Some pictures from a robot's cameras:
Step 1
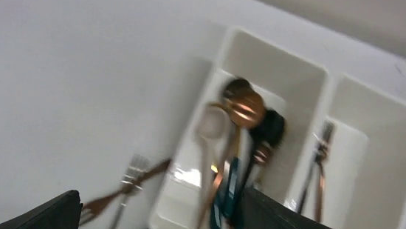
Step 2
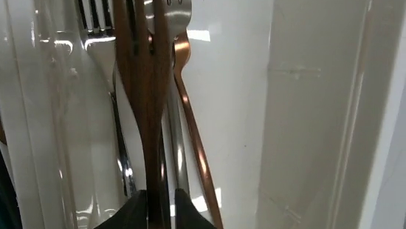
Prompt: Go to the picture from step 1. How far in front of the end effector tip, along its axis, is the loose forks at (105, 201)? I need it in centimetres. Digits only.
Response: 12.9

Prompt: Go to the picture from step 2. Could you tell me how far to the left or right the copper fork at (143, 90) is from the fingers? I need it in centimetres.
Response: 0.7 left

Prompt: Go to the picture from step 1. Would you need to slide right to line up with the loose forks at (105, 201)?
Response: No.

